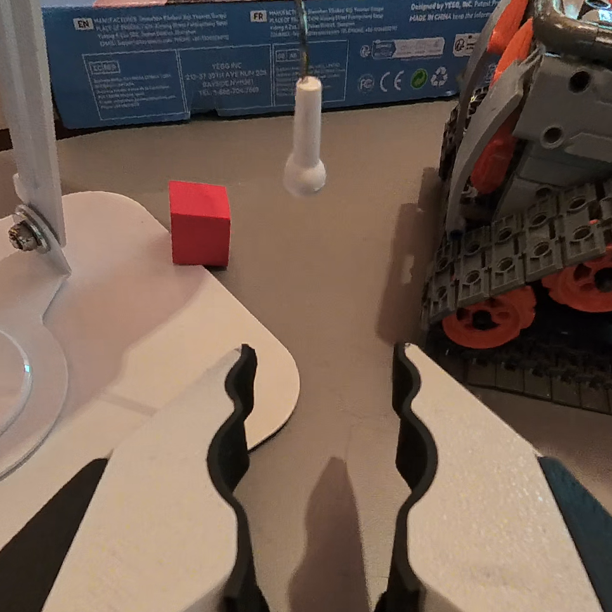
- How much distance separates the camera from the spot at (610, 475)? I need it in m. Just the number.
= 0.182
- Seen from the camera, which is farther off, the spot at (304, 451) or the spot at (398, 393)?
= spot at (304, 451)
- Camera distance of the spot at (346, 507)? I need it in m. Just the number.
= 0.169
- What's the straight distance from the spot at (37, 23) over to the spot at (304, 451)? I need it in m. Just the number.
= 0.145
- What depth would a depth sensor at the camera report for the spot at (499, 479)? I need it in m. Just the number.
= 0.082
